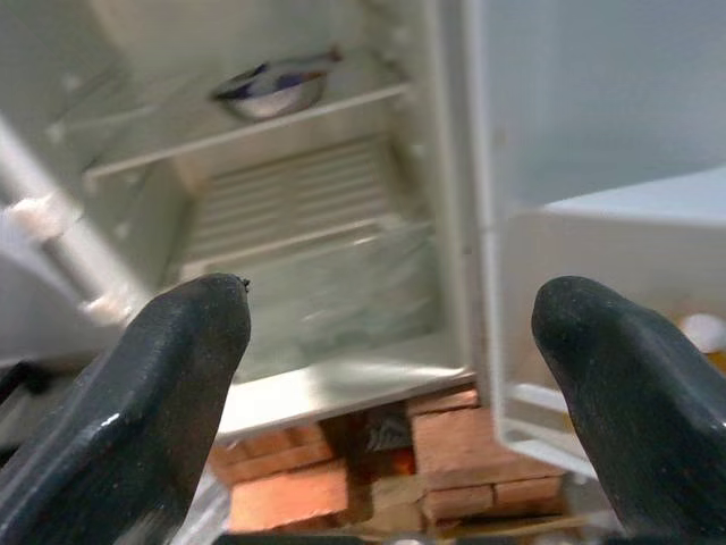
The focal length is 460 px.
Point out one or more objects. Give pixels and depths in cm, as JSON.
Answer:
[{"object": "dark bowl", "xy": [270, 91], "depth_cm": 49.7}]

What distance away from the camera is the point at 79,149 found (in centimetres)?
51.3

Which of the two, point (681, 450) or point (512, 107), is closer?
point (681, 450)

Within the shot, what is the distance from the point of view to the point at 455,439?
0.679 meters

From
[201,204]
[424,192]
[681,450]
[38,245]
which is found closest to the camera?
[681,450]

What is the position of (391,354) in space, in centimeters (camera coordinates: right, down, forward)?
(4.6, 12.6, 74.5)

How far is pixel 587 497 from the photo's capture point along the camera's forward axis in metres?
0.761

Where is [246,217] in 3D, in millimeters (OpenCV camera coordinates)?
(-172, -87, 680)

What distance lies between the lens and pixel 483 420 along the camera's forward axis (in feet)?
2.263

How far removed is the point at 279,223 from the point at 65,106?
28.0 cm

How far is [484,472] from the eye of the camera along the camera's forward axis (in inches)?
26.02

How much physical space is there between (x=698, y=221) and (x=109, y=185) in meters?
0.597

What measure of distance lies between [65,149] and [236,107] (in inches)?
7.50

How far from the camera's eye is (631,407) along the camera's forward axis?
7.1 centimetres

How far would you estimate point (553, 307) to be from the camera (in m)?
0.091

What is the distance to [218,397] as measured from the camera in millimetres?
85

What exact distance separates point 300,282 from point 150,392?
597 millimetres

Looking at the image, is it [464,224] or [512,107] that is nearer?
[512,107]
